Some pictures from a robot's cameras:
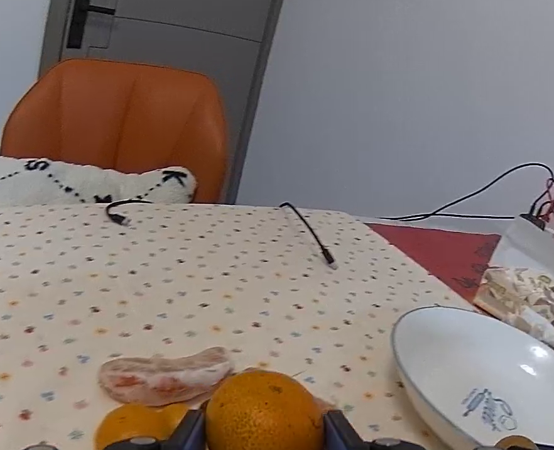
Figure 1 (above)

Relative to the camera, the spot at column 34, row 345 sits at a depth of 10.9 in.
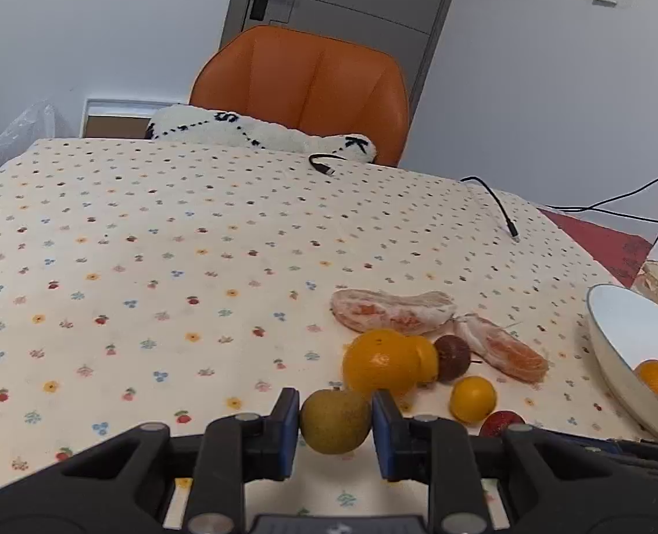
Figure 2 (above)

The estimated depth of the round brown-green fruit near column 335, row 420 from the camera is 5.3 in.
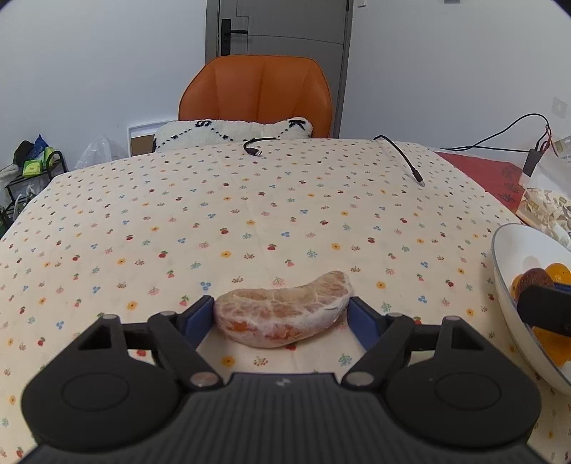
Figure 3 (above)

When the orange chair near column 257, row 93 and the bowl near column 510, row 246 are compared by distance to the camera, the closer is the bowl.
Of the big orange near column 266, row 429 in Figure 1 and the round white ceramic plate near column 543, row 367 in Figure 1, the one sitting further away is the round white ceramic plate.
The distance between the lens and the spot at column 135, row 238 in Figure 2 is 11.3 in.
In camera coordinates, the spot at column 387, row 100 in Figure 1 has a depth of 51.8 in.
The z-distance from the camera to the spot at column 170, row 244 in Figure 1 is 18.8 in.
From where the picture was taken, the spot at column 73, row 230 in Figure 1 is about 18.0 in away.
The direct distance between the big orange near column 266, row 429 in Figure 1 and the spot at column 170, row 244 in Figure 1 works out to 14.5 in.
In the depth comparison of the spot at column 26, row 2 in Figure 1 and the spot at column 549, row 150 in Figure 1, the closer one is the spot at column 549, row 150 in Figure 1.
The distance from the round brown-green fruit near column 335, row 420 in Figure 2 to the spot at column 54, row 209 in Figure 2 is 11.3 in.
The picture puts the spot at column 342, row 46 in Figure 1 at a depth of 58.3 in.
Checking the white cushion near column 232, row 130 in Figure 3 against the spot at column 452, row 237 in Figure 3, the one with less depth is the spot at column 452, row 237 in Figure 3.
